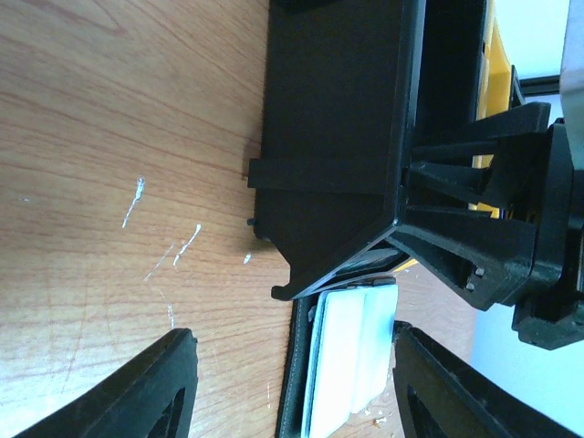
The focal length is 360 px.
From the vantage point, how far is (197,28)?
5.75 inches

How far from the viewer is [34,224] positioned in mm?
107

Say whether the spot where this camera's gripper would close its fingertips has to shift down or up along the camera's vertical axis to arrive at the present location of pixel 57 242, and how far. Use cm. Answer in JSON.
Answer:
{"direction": "up", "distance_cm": 2.8}

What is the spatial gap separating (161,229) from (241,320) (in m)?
0.07

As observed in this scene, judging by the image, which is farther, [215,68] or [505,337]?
[505,337]

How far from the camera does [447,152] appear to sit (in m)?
0.17

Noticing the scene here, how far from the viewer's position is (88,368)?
12.3cm

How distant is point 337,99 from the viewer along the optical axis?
0.15m

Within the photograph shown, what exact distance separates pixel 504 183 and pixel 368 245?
91 millimetres

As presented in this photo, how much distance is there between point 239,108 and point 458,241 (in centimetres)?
11.3

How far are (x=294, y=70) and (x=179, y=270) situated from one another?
104 millimetres

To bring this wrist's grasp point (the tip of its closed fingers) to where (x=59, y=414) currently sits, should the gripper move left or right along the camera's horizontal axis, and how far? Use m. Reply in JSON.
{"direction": "left", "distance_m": 0.037}

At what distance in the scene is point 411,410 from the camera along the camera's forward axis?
0.279 feet

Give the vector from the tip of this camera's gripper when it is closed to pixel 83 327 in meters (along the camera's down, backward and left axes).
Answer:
(0.002, -0.026, 0.071)

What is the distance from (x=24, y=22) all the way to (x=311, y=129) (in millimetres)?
104

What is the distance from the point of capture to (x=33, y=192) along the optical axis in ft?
0.35

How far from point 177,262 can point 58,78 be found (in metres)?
0.08

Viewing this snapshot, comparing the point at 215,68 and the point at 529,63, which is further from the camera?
the point at 529,63

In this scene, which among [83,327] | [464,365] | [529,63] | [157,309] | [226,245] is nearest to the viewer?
[464,365]

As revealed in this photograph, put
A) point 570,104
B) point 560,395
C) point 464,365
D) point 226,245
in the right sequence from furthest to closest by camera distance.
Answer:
point 560,395 → point 226,245 → point 570,104 → point 464,365

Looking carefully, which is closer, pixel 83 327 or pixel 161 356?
pixel 161 356

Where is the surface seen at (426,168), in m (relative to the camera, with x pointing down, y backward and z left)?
(-0.028, -0.195, -0.075)

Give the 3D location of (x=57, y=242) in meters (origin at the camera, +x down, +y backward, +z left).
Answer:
(0.007, -0.112, 0.073)

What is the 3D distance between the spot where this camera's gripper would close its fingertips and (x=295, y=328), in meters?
0.12

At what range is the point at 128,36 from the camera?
12.4cm

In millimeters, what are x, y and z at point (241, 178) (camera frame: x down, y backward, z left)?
(-20, -173, 23)

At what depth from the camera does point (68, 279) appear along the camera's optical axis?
0.12 metres
